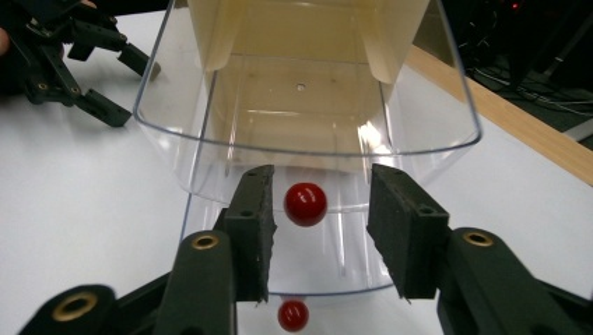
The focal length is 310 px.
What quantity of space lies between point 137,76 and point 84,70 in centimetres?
6.2

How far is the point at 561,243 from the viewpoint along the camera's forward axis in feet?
0.82

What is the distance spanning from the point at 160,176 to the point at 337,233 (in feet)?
0.52

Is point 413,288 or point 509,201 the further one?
point 509,201

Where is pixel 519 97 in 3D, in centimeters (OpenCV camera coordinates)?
(123.4, -38.8, 166.5)

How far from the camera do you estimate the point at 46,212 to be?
22.9 cm

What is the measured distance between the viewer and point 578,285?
8.88 inches

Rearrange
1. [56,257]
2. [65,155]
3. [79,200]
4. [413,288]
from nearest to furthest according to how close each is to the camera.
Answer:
[413,288]
[56,257]
[79,200]
[65,155]

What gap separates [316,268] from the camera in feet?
0.71

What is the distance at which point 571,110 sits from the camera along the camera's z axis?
162.3cm

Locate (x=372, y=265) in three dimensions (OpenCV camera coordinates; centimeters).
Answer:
(5.6, 7.2, 22.2)

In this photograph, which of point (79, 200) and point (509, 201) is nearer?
point (79, 200)

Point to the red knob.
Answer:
(305, 205)

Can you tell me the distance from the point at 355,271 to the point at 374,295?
0.02 m

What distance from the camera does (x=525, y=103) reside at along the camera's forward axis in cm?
162.7

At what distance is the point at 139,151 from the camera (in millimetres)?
278

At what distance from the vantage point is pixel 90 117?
303 millimetres

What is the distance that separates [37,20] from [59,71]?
0.04m
